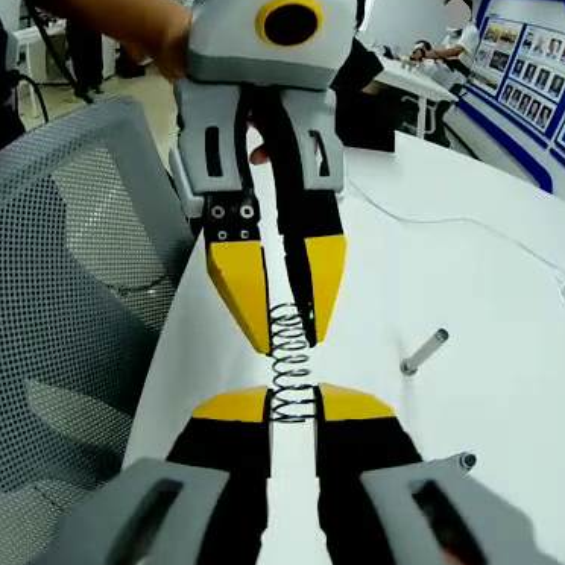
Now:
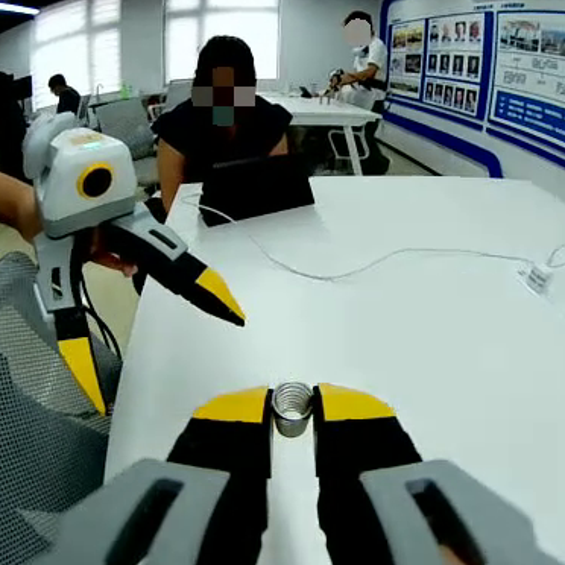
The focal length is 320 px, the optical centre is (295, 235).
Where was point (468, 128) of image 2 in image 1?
[533, 141]
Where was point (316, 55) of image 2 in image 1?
[408, 21]
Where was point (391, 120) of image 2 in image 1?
[461, 107]
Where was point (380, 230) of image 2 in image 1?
[449, 196]
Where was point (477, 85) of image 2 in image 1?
[554, 105]
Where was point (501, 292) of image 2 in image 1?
[540, 289]
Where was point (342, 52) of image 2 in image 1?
[435, 27]
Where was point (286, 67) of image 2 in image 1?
[375, 23]
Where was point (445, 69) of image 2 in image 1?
[529, 78]
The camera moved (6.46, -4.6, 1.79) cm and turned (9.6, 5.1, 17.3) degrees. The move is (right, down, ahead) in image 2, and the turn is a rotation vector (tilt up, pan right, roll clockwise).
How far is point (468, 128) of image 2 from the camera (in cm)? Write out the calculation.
Same point in image 1: (533, 141)
Lens distortion: too large to triangulate
Depth by eye ≈ 267.8 cm
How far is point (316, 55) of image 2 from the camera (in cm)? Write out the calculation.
Same point in image 1: (408, 21)
Lens distortion: too large to triangulate
Depth by eye ≈ 406.0 cm
